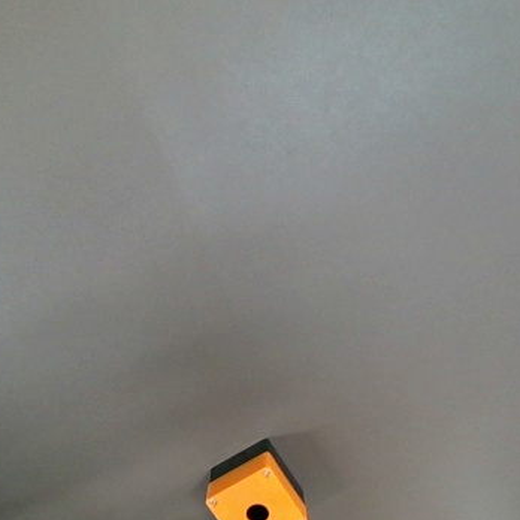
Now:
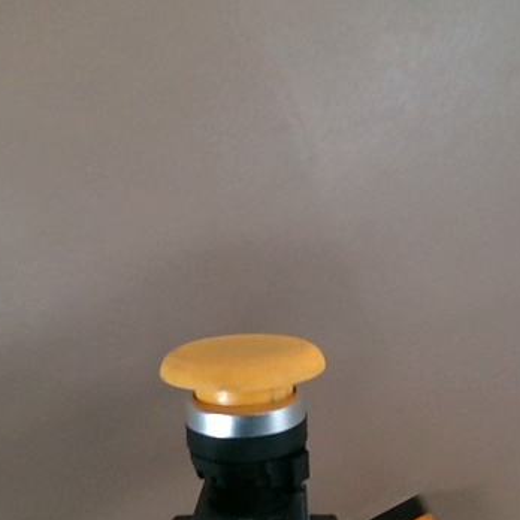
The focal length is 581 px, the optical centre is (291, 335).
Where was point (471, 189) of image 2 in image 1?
[301, 188]
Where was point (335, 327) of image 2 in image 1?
[196, 297]
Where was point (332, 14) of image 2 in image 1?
[186, 45]
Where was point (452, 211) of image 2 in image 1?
[287, 205]
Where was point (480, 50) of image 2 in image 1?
[304, 78]
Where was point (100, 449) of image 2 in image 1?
[2, 397]
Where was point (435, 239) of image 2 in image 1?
[274, 228]
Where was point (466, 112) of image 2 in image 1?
[296, 127]
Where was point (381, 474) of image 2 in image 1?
[238, 418]
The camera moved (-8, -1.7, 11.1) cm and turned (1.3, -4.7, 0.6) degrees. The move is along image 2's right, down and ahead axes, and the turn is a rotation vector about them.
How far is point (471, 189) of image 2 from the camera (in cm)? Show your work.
In image 1: (301, 188)
Lens distortion: small
With the camera's turn undone = (301, 188) rotated by (-1.3, 4.7, -0.6) degrees = (347, 201)
Shift in x = 347 - 471 = -124 px
Pixels from centre = 347 - 291 = 56 px
Depth = (focal length × move right - pixels from centre × move ahead) / shift = (581 × (-8) - 56 × 11.1) / (-124) = (-4648 - 621.6) / (-124) = -5269.6 / (-124) = 42.5 cm
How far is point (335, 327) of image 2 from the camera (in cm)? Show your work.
In image 1: (196, 297)
Lens distortion: small
With the camera's turn undone = (196, 297) rotated by (-1.3, 4.7, -0.6) degrees = (244, 311)
Shift in x = 244 - 335 = -91 px
Pixels from centre = 244 - 291 = -47 px
Depth = (focal length × move right - pixels from centre × move ahead) / shift = (581 × (-8) - (-47) × 11.1) / (-91) = (-4648 - (-521.7)) / (-91) = -4126.3 / (-91) = 45.3 cm
